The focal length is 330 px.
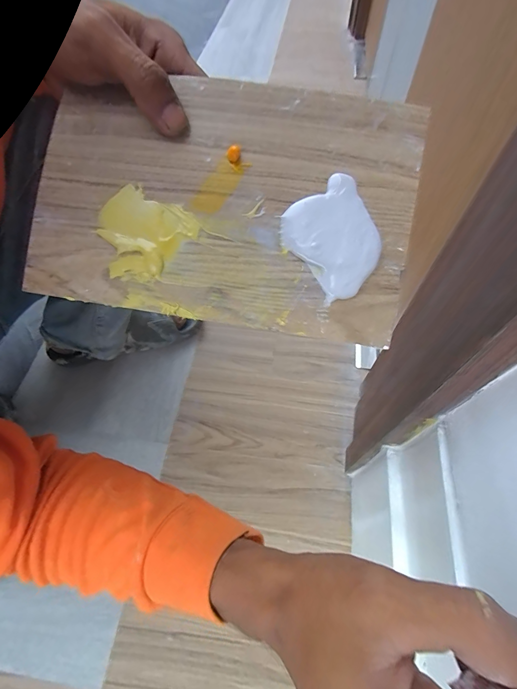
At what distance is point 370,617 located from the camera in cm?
13.4

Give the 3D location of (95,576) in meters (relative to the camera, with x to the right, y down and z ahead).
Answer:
(-0.114, 0.162, 0.233)

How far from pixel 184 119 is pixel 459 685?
31.1cm

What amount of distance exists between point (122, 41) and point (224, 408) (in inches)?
19.73

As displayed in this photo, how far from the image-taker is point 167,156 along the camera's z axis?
0.214 metres

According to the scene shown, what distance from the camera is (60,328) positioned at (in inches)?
21.83

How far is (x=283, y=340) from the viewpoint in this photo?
0.665 meters

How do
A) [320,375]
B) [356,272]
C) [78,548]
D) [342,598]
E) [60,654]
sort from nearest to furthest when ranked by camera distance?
[342,598], [356,272], [78,548], [60,654], [320,375]

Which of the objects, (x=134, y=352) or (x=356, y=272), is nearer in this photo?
(x=356, y=272)

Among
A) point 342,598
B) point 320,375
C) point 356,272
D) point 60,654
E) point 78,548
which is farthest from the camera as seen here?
point 320,375

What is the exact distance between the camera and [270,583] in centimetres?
17.9

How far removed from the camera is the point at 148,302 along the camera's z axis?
216mm

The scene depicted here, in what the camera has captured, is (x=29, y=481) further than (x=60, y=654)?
No

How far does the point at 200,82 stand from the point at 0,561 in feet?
1.189

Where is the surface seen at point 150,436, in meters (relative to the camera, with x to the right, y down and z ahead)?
(-0.186, 0.159, 0.576)

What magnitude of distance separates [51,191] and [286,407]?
0.476 metres

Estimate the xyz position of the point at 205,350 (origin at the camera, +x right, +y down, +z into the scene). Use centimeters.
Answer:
(-10.6, 1.1, 66.6)

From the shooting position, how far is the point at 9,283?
16.20 inches

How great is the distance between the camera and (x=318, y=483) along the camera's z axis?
0.539 meters

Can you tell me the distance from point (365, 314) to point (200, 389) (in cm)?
45.5

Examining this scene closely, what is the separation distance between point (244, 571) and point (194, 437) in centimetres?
40.0

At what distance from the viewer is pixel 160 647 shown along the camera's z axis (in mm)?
436
